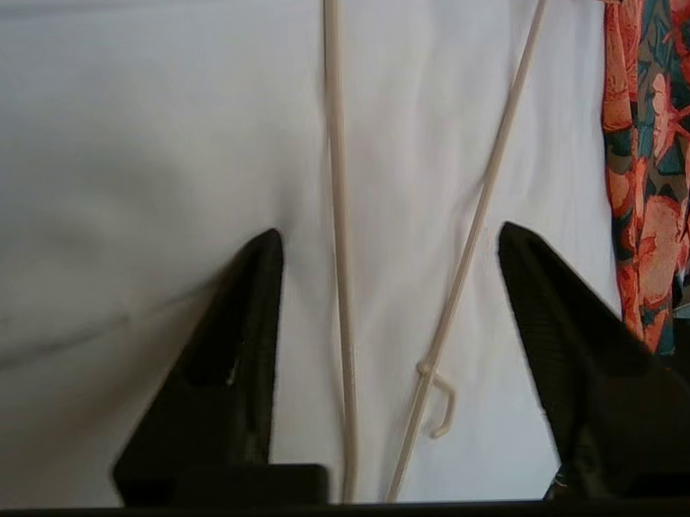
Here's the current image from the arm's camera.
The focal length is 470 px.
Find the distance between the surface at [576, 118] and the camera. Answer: About 25.4 cm.
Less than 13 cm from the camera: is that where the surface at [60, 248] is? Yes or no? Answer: Yes
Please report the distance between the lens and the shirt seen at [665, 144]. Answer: It's 37.3 cm away.
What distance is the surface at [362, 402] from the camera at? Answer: 15.1 cm, roughly.
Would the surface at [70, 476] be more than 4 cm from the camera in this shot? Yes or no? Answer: Yes
